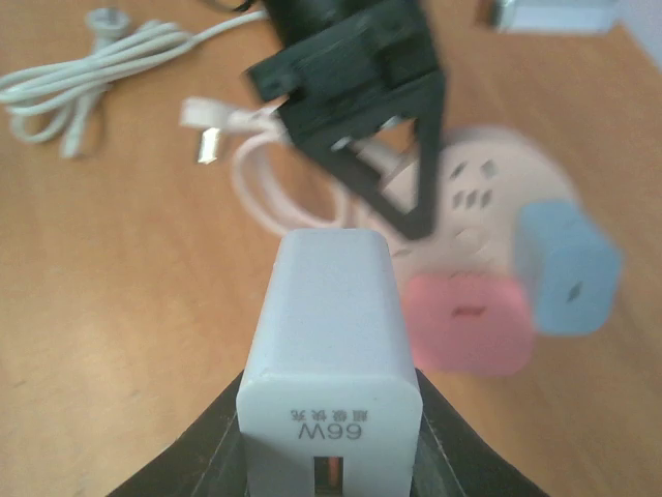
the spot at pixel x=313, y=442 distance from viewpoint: 73 mm
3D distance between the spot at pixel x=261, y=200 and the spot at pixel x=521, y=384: 263 mm
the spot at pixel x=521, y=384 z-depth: 325 mm
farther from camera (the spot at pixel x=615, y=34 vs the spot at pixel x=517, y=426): the spot at pixel x=615, y=34
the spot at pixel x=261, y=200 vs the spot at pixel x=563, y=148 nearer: the spot at pixel x=261, y=200
